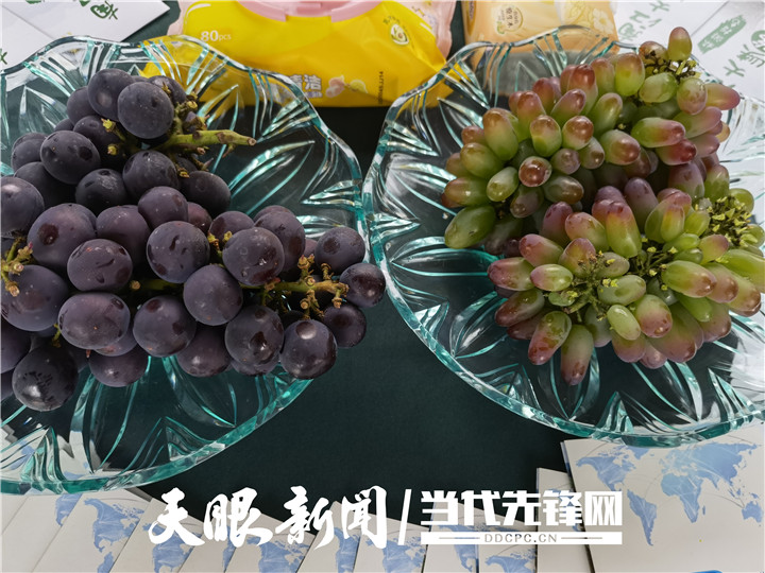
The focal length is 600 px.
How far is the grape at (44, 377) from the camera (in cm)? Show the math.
Endpoints: (44, 344), (44, 411)
Real size ≈ 3.0 cm
Size in the image = 411 - 344 = 67 px
Depth = focal length * real size / size in the image = 600 * 3.0 / 67 = 26.9 cm
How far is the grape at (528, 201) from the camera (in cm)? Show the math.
Endpoints: (511, 201), (543, 201)
Real size ≈ 1.8 cm
Size in the image = 543 - 511 = 32 px
Depth = focal length * real size / size in the image = 600 * 1.8 / 32 = 33.8 cm
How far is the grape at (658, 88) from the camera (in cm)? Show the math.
Endpoints: (640, 88), (677, 88)
Real size ≈ 2.1 cm
Size in the image = 677 - 640 = 37 px
Depth = focal length * real size / size in the image = 600 * 2.1 / 37 = 34.1 cm
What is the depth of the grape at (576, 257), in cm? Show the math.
Endpoints: (590, 242), (568, 270)
Real size ≈ 1.7 cm
Size in the image = sqrt((590 - 568)^2 + (270 - 242)^2) = 36 px
Depth = focal length * real size / size in the image = 600 * 1.7 / 36 = 28.3 cm
